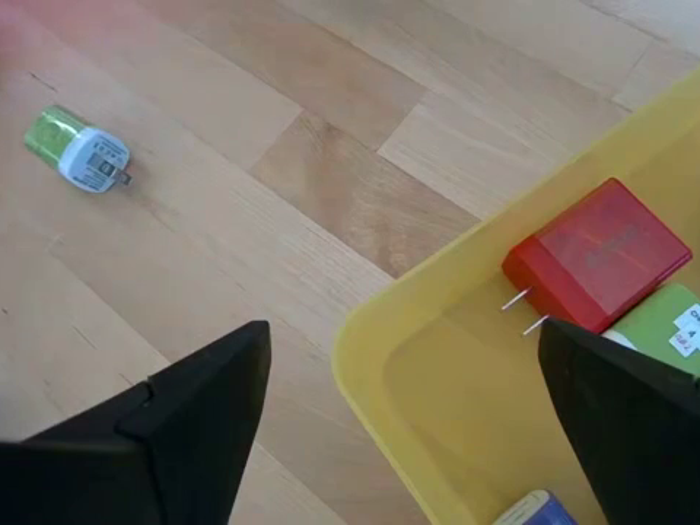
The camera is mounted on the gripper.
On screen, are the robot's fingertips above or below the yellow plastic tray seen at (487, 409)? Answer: Above
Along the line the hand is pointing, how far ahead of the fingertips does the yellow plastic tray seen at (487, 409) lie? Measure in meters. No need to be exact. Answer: 0.07m
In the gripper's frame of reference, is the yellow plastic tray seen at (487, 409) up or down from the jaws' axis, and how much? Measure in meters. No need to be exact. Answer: Down by 0.07m
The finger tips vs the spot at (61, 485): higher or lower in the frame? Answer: Higher
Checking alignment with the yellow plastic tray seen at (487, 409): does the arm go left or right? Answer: Right
